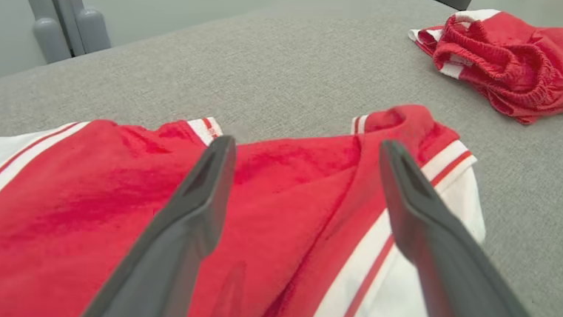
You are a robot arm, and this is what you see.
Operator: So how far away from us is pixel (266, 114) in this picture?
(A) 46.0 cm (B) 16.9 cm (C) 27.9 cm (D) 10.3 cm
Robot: C
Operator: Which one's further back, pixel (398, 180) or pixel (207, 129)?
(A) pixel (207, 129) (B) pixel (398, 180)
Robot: A
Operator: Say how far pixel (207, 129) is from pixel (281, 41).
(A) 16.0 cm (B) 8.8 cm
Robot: A
